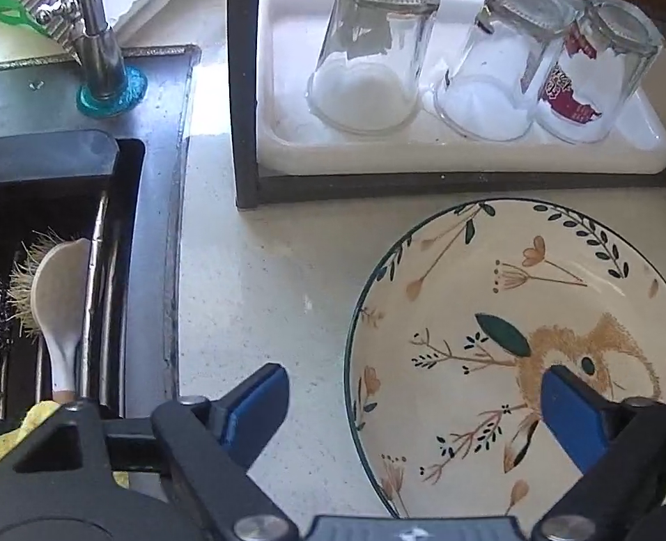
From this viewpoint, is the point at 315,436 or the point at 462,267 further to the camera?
the point at 462,267

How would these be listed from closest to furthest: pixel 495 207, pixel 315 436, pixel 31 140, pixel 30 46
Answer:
pixel 315 436
pixel 495 207
pixel 31 140
pixel 30 46

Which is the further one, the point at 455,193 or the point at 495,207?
the point at 455,193

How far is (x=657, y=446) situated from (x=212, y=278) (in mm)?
202

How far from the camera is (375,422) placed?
0.661 feet

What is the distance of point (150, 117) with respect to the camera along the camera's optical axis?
0.277 meters

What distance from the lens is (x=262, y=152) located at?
248mm

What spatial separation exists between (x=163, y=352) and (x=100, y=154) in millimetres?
118

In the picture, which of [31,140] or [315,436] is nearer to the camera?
[315,436]

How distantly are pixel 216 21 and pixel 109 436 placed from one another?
0.991 feet

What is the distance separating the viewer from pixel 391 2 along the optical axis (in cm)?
22.1

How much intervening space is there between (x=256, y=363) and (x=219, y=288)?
0.129 ft

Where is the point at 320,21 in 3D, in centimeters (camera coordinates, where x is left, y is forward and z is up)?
(1.2, 31.4, 16.1)

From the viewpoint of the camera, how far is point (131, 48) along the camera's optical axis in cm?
29.7

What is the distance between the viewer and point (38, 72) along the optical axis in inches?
11.25

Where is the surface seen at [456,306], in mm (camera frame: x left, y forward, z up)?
(-57, 239, -17)

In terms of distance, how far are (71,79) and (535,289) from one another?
0.301 metres

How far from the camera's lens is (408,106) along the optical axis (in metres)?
0.275

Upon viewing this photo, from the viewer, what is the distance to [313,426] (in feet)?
0.707

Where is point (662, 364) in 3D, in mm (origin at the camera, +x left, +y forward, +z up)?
(-167, 227, -51)

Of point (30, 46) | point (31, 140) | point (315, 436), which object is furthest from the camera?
point (30, 46)

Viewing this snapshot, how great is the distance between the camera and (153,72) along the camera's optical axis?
0.960 feet

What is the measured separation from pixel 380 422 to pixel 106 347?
0.130 metres
